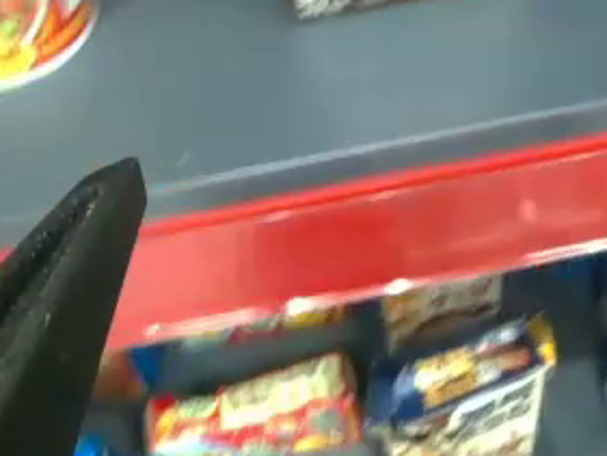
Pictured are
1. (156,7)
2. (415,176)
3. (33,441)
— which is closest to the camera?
(33,441)

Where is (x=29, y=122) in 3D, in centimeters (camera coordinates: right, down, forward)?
(-9.2, -3.6, 25.1)

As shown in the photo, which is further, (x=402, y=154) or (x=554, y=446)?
(x=554, y=446)

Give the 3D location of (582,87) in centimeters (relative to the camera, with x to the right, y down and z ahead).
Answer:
(9.0, -4.5, 22.4)

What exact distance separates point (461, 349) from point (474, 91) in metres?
0.249

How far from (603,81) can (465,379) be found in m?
0.244

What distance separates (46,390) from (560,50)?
205 mm

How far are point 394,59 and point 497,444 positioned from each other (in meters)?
0.322

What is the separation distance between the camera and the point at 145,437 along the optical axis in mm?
577

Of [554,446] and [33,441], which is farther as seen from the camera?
[554,446]

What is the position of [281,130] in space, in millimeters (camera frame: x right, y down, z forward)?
(-6, -31, 231)

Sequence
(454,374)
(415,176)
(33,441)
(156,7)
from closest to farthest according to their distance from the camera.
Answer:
1. (33,441)
2. (415,176)
3. (156,7)
4. (454,374)

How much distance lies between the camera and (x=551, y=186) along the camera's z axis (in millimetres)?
218

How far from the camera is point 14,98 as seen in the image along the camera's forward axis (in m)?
0.259

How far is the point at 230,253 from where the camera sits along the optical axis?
22.1 centimetres

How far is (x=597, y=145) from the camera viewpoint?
0.709 feet

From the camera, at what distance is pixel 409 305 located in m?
0.535

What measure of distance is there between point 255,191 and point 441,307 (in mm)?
351

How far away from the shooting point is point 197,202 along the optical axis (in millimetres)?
222

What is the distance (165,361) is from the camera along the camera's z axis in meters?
0.579

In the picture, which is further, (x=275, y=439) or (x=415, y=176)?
(x=275, y=439)

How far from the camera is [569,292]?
57.9cm

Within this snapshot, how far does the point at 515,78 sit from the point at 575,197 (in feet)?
0.144
